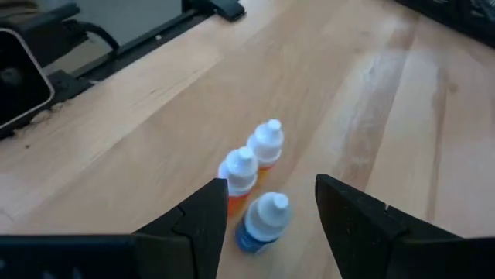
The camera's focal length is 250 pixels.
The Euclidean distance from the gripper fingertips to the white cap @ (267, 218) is 2 cm.
